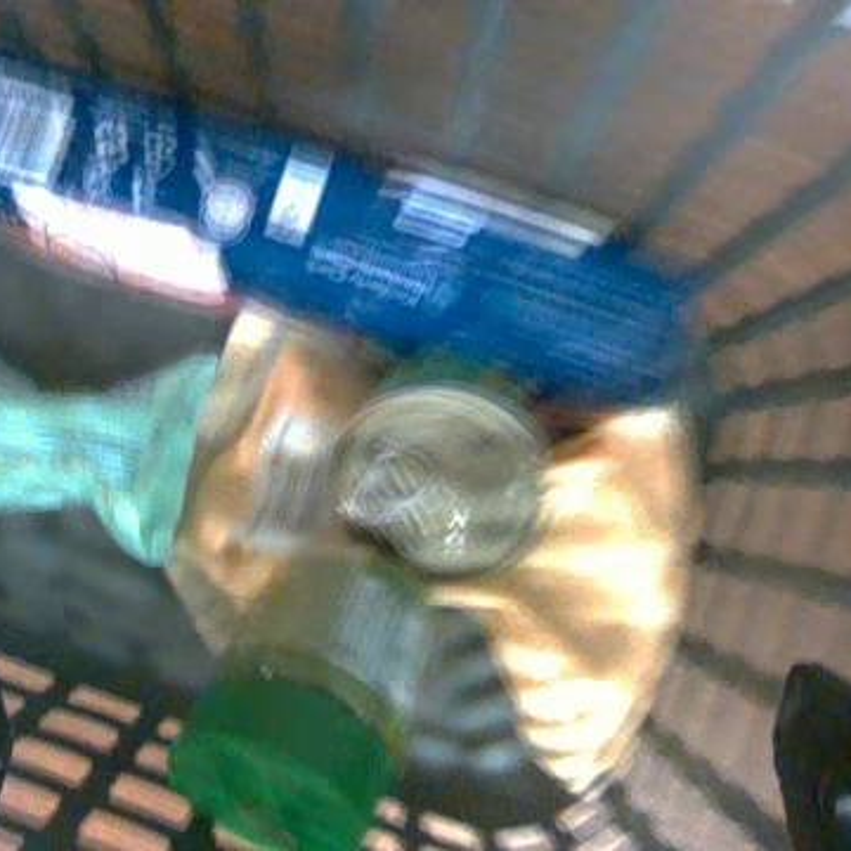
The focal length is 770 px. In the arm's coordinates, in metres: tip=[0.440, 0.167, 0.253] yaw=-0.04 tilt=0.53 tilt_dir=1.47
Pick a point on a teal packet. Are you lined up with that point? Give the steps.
Teal packet: pixel (17, 447)
Where the gripper would land: (382, 570)
Offset right in the picture ≈ -0.134 m
Offset up in the picture ≈ 0.042 m
Picture right, in the arm's axes = (cos(yaw), sin(yaw)) = (cos(-0.04), sin(-0.04)) = (0.999, -0.040)
Picture up, in the arm's axes = (-sin(yaw), cos(yaw)) = (0.040, 0.999)
Move = offset right × picture right + offset up × picture up = -0.134 × (0.999, -0.040) + 0.042 × (0.040, 0.999) = (-0.132, 0.047) m
Target = tip + move = (0.440, 0.167) + (-0.132, 0.047) = (0.308, 0.214) m
Length of the move = √((-0.132)² + 0.047²) = 0.140 m
Lined up (within 0.02 m)? 0.140 ≥ 0.02, so no
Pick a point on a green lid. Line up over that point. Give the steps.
Green lid: pixel (280, 769)
Where the gripper would land: (382, 570)
Offset right in the picture ≈ -0.028 m
Offset up in the picture ≈ -0.051 m
Picture right, in the arm's axes = (cos(yaw), sin(yaw)) = (cos(-0.04), sin(-0.04)) = (0.999, -0.040)
Picture up, in the arm's axes = (-sin(yaw), cos(yaw)) = (0.040, 0.999)
Move = offset right × picture right + offset up × picture up = -0.028 × (0.999, -0.040) + (-0.051) × (0.040, 0.999) = (-0.030, -0.050) m
Target = tip + move = (0.440, 0.167) + (-0.030, -0.050) = (0.410, 0.117) m
Length of the move = √((-0.030)² + (-0.050)²) = 0.058 m
Lined up before moving (within 0.02 m)? 0.058 ≥ 0.02, so no
